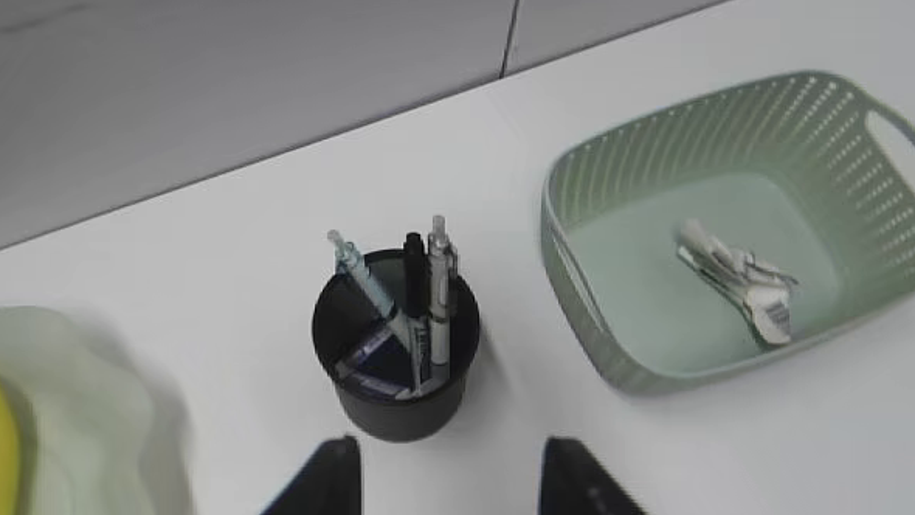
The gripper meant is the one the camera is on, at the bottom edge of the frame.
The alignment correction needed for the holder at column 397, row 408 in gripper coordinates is 21 millimeters to the left and 115 millimeters down.
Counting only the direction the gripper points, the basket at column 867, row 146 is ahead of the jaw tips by 348 millimeters.
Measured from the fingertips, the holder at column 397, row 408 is 250 millimeters away.
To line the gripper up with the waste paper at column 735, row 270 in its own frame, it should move 183 millimeters to the right and 89 millimeters down.
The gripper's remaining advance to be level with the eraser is 250 millimeters.
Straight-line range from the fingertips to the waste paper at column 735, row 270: 403 millimeters.
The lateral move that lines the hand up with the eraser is 32 millimeters to the left.
